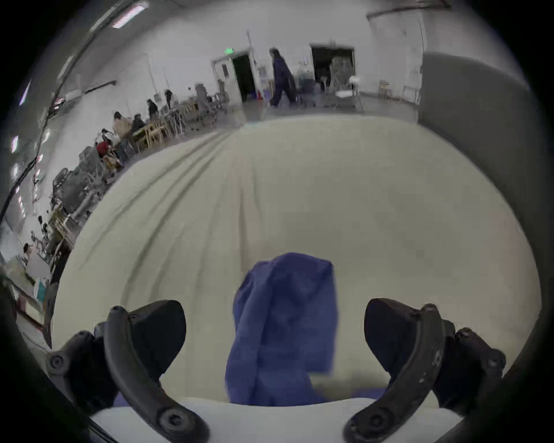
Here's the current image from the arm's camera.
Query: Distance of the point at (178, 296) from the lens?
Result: 19.6 centimeters
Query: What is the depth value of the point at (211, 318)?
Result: 17.3 centimeters
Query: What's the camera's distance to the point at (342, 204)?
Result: 25.9 centimeters
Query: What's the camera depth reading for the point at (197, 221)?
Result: 28.8 centimeters
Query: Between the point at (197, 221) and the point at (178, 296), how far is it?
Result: 14.3 centimeters
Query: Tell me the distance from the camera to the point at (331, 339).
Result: 12.9 centimeters
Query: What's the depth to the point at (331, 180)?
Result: 30.4 centimeters
